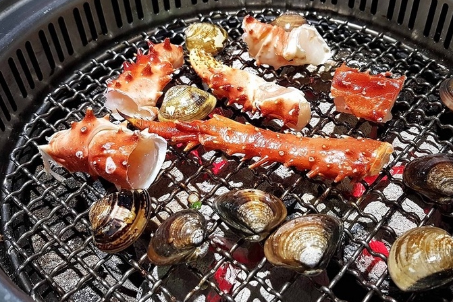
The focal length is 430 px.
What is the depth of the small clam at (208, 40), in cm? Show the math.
Edge pixels: (184, 37), (227, 37)
Actual span ≈ 3.4 cm
Span in the image = 227 - 184 = 43 px
Depth = focal length × actual span / span in the image = 430 × 3.4 / 43 = 34.0 cm
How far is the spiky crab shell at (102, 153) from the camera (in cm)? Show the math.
Edge pixels: (52, 135), (156, 177)
Actual span ≈ 6.3 cm
Span in the image = √((156 - 52)² + (177 - 135)²) = 112 px
Depth = focal length × actual span / span in the image = 430 × 6.3 / 112 = 24.2 cm
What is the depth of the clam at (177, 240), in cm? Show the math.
Edge pixels: (148, 244), (209, 244)
Actual span ≈ 3.0 cm
Span in the image = 209 - 148 = 61 px
Depth = focal length × actual span / span in the image = 430 × 3.0 / 61 = 21.1 cm
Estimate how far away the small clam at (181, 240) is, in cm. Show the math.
Edge pixels: (148, 245), (209, 244)
Actual span ≈ 3.0 cm
Span in the image = √((209 - 148)² + (245 - 244)²) = 61 px
Depth = focal length × actual span / span in the image = 430 × 3.0 / 61 = 21.1 cm
